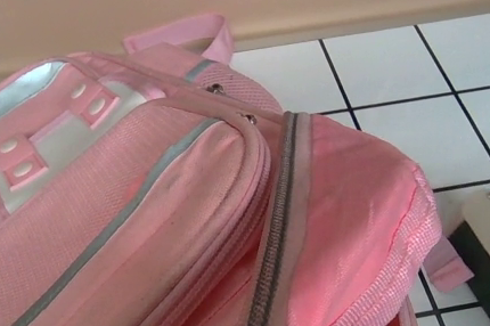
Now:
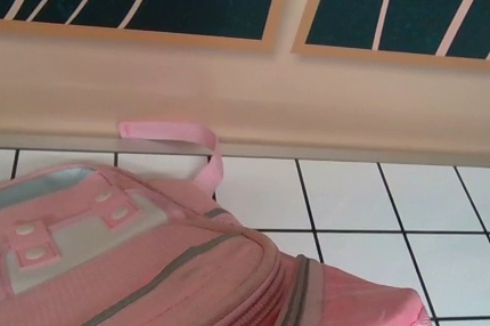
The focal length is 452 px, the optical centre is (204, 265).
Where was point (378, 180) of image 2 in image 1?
[418, 43]
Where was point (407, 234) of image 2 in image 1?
[459, 94]
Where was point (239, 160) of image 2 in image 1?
[258, 51]
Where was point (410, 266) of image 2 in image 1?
[467, 127]
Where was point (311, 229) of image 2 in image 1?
[347, 108]
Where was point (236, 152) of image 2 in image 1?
[252, 44]
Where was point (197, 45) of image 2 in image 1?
out of view
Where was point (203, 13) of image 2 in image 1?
out of view
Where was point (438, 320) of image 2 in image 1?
out of view
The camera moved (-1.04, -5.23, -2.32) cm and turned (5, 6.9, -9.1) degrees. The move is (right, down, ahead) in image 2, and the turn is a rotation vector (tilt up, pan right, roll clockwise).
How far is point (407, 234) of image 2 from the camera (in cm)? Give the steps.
Same point in image 1: (459, 94)
Lens distortion: small
Corrected for the turn = (459, 94) rotated by (-5, -6.9, 9.1) degrees = (405, 181)
Shift in y = 181 − 234 = -53 px
Pixels from centre = 181 − 265 = -84 px
Depth = (focal length × move down − pixels from centre × move ahead) / shift = (452 × (-5.23) − (-84) × (-2.32)) / (-53) = (-2363.96 − 194.88) / (-53) = -2558.84 / (-53) = 48.3 cm
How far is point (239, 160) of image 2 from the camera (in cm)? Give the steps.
Same point in image 1: (258, 51)
Lens distortion: small
Corrected for the turn = (258, 51) rotated by (-5, -6.9, 9.1) degrees = (231, 106)
Shift in y = 106 − 160 = -54 px
Pixels from centre = 106 − 265 = -159 px
Depth = (focal length × move down − pixels from centre × move ahead) / shift = (452 × (-5.23) − (-159) × (-2.32)) / (-54) = (-2363.96 − 368.88) / (-54) = -2732.84 / (-54) = 50.6 cm
